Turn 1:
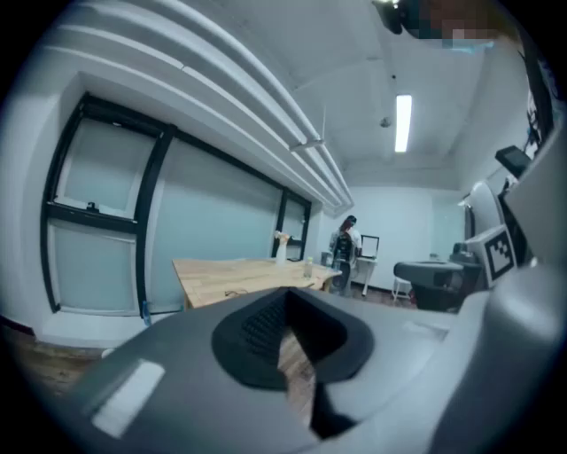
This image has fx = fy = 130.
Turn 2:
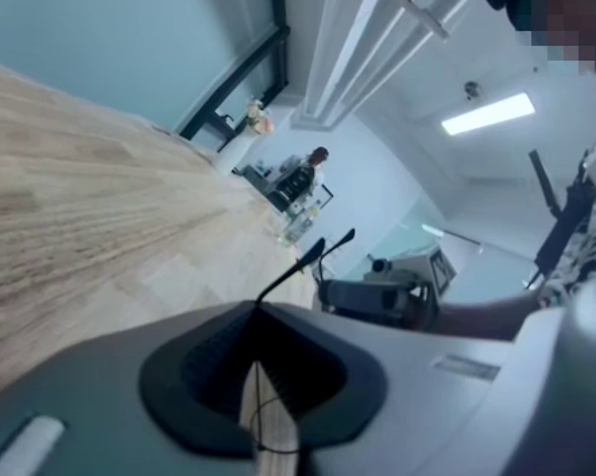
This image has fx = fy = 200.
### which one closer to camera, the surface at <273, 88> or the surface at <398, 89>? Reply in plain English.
The surface at <273, 88> is in front.

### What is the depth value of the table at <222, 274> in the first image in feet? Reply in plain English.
2.6 ft, roughly.

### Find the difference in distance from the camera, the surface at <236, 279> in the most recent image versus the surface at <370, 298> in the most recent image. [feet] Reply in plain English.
by 0.3 ft

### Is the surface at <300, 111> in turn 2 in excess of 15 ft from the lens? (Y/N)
N.

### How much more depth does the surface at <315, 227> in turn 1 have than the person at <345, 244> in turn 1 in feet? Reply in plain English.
Roughly 2.7 ft farther from the camera.

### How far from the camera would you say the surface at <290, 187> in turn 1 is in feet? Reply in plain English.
The camera is 7.2 ft from the surface at <290, 187> in turn 1.

